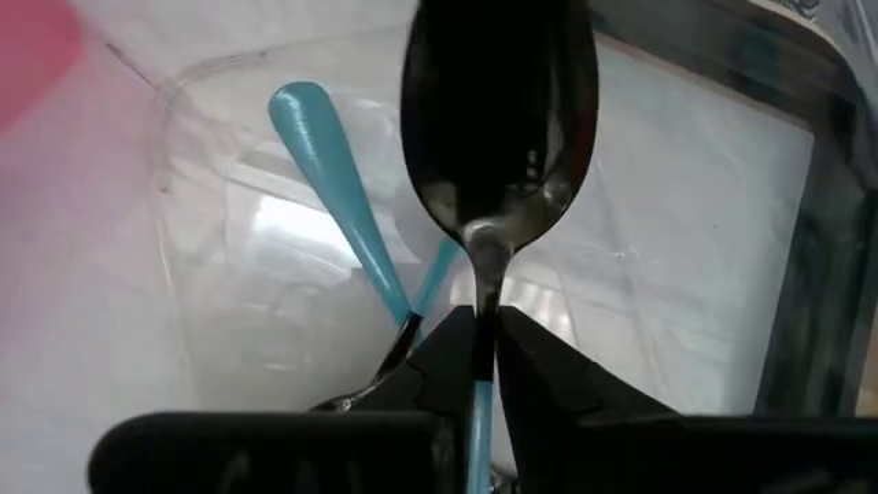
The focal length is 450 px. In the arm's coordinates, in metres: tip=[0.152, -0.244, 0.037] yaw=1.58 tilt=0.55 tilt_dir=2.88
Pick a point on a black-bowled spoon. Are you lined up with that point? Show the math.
Black-bowled spoon: pixel (497, 124)
Where the gripper would land: (452, 324)
Error right in the picture ~ 0.000 m
Error up in the picture ~ 0.048 m
Picture right, in the arm's axes = (cos(yaw), sin(yaw)) = (cos(1.58), sin(1.58)) = (-0.009, 1.000)
Picture up, in the arm's axes = (-sin(yaw), cos(yaw)) = (-1.000, -0.009)
Move = error right * picture right + error up * picture up = 0.000 * (-0.009, 1.000) + 0.048 * (-1.000, -0.009) = (-0.048, 0.000) m
Target = tip + move = (0.152, -0.244) + (-0.048, 0.000) = (0.104, -0.244) m
Length of the move = sqrt((-0.048)**2 + 0.000**2) = 0.048 m
Lined up (within 0.02 m)? 0.048 >= 0.02, so no
